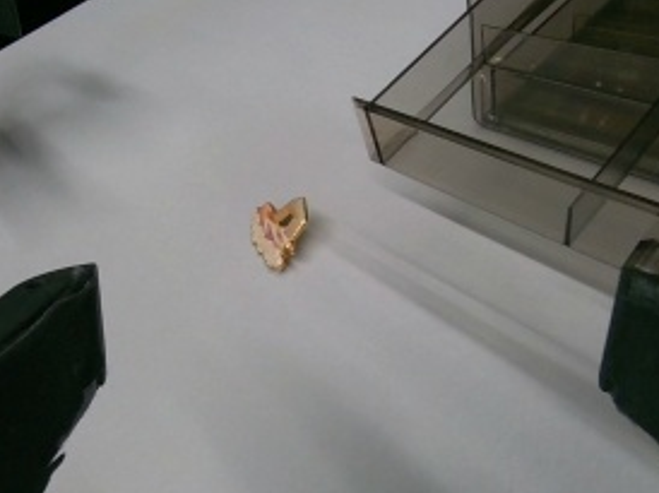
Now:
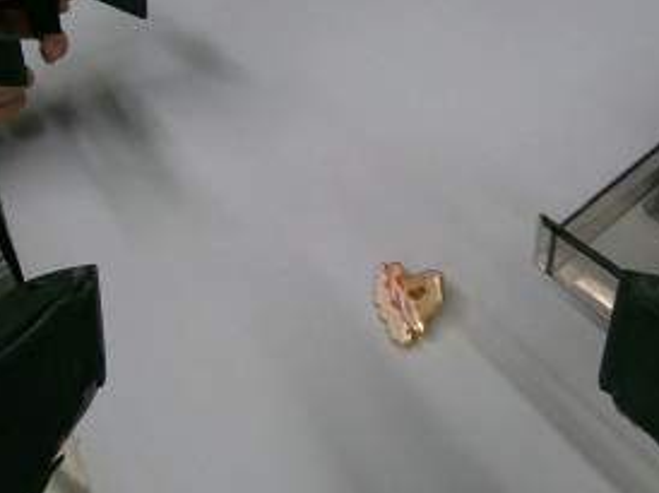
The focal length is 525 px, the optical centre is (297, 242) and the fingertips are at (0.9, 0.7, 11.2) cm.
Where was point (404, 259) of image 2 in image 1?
[274, 199]
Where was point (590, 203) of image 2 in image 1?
[397, 78]
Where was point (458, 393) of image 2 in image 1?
[329, 296]
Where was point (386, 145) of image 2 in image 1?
[256, 117]
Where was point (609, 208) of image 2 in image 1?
[420, 86]
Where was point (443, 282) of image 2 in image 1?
[306, 205]
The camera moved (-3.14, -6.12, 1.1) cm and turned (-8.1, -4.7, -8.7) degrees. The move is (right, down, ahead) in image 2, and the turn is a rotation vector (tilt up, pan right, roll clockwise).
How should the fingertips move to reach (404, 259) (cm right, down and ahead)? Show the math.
Match in image 1: (274, 199)
Lens distortion: small
Corrected for the turn = (274, 199) rotated by (8.1, 4.7, 8.7) degrees = (330, 123)
Parallax in y = 123 − 259 = -136 px
Pixels from centre = 123 − 242 = -119 px
Depth = (focal length × move down − pixels from centre × move ahead) / parallax = (525 × (-6.12) − (-119) × 1.1) / (-136) = (-3213 − (-130.9)) / (-136) = -3082.1 / (-136) = 22.7 cm
Right of the camera = (x − centre x) × depth / focal length = (404 − 297) × 22.7 / 525 = 4.6 cm
Down from the camera = (y − centre y) × depth / focal length = (259 − 242) × 22.7 / 525 = 0.7 cm
Offset = (right, down, depth) − fingertips = (4.6, 0.7, 22.7) − (0.9, 0.7, 11.2) = (3.7, 0.0, 11.5) cm
Between the fingers? no
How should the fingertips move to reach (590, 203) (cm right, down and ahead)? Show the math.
Match in image 1: (397, 78)
Lens distortion: small
Corrected for the turn = (397, 78) rotated by (8.1, 4.7, 8.7) degrees = (481, 10)
Parallax in y = 10 − 203 = -193 px
Pixels from centre = 10 − 242 = -232 px
Depth = (focal length × move down − pixels from centre × move ahead) / parallax = (525 × (-6.12) − (-232) × 1.1) / (-193) = (-3213 − (-255.2)) / (-193) = -2957.8 / (-193) = 15.3 cm
Right of the camera = (x − centre x) × depth / focal length = (590 − 297) × 15.3 / 525 = 8.5 cm
Down from the camera = (y − centre y) × depth / focal length = (203 − 242) × 15.3 / 525 = -1.1 cm
Offset = (right, down, depth) − fingertips = (8.5, -1.1, 15.3) − (0.9, 0.7, 11.2) = (7.6, -1.8, 4.1) cm
Between the fingers? no
